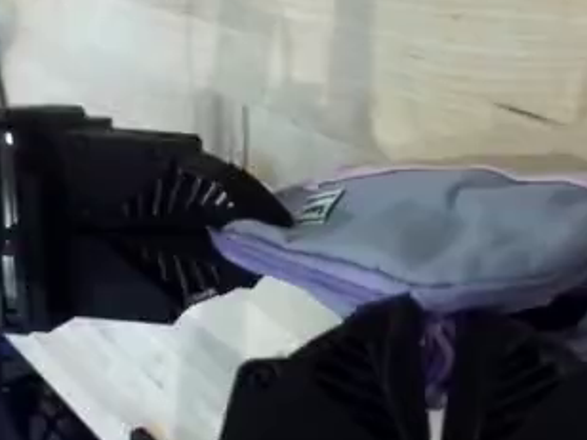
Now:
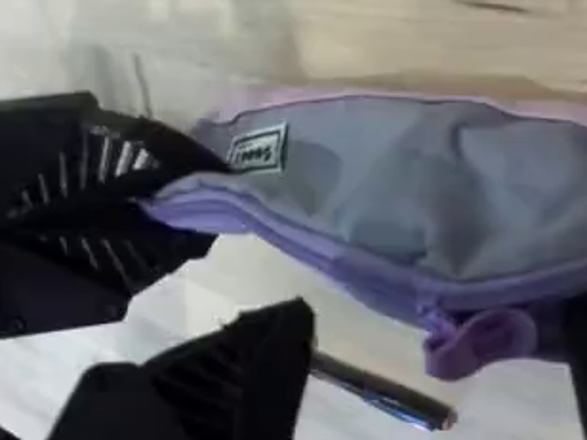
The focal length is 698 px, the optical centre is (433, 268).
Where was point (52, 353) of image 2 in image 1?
[123, 345]
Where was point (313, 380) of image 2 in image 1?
hidden
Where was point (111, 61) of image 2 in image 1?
[225, 108]
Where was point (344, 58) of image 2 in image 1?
[403, 135]
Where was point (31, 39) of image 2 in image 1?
[173, 82]
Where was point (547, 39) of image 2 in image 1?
[560, 145]
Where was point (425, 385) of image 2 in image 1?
hidden
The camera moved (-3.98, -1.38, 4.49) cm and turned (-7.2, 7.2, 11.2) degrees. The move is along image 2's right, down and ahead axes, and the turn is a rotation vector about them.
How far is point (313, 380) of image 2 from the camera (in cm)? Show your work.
In image 1: hidden, so can't triangulate
Depth ≈ 40.8 cm
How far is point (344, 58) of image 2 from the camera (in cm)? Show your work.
In image 1: (403, 135)
Lens distortion: small
Corrected for the turn = (403, 135) rotated by (7.2, -7.2, -11.2) degrees = (277, 57)
Disparity in x = 277 − 344 = -67 px
Pixels from centre = 277 − 433 = -156 px
Depth = (focal length × move right − pixels from centre × move ahead) ÷ disparity = (698 × (-3.98) − (-156) × 4.49) ÷ (-67) = (-2778.04 − (-700.44)) ÷ (-67) = -2077.6 ÷ (-67) = 31.0 cm
